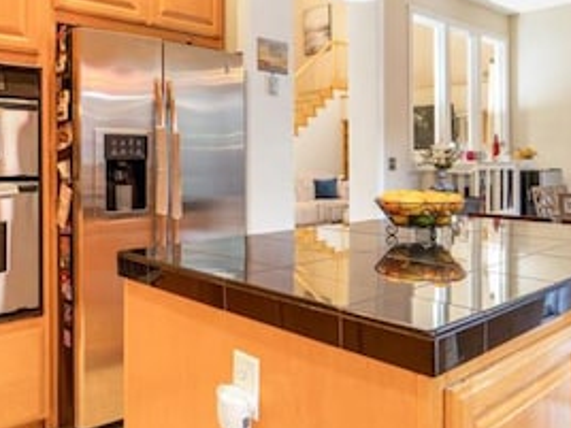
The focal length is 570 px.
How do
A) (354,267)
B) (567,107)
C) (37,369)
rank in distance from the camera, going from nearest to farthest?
(354,267), (37,369), (567,107)

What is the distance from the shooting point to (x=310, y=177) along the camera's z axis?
8.28 meters

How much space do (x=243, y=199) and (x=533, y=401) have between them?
194 cm

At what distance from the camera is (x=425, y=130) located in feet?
18.5

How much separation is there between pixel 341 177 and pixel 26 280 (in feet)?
21.6

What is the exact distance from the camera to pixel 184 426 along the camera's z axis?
4.41ft

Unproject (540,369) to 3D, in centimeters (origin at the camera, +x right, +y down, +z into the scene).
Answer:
(47, 28, 114)

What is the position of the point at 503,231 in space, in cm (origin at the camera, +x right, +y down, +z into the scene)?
(74, 4, 199)

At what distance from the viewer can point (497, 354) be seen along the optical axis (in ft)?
3.35

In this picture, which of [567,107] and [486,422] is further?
[567,107]

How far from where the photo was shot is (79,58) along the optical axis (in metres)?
2.23

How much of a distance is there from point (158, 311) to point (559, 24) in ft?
20.9

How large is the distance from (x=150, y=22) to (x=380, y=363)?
7.34ft

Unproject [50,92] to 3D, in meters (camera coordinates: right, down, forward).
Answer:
(-0.99, -0.52, 2.32)

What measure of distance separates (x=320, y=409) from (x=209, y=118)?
1.89 meters

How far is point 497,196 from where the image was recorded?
19.1 feet

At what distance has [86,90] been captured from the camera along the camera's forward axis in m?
2.26

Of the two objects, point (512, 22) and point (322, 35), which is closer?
point (512, 22)

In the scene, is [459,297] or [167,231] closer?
[459,297]

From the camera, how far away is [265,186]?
9.84 ft

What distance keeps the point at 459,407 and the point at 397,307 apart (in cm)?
17

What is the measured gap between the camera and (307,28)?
8571 mm

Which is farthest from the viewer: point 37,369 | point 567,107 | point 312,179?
point 312,179
